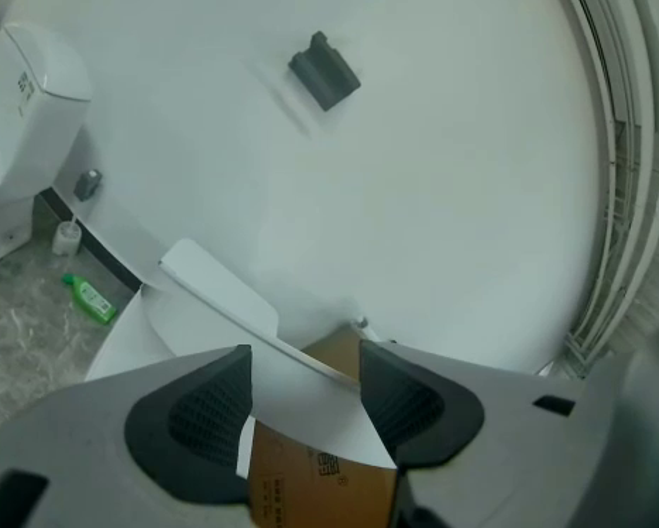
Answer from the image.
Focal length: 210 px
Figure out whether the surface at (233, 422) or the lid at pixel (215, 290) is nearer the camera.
the surface at (233, 422)

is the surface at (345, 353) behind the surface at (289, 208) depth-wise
yes

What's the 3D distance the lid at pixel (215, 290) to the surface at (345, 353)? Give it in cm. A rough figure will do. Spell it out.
fifty-eight centimetres

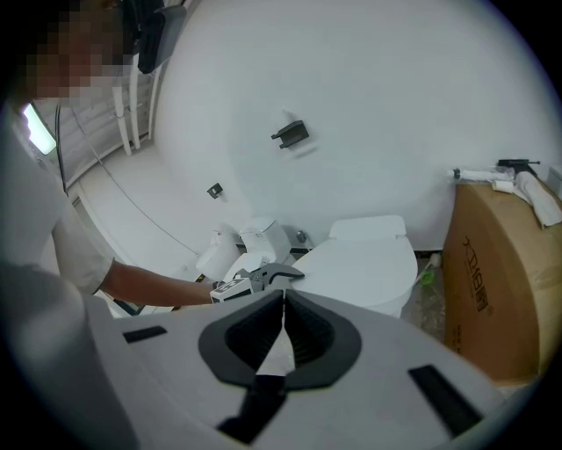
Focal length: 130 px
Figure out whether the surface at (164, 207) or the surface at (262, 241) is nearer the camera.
the surface at (262, 241)

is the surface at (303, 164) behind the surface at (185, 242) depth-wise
no

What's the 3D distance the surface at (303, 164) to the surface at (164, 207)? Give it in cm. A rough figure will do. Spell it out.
two hundred thirty-seven centimetres

